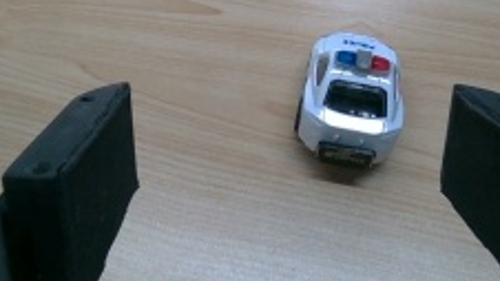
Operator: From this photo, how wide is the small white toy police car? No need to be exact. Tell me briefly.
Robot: 4 cm
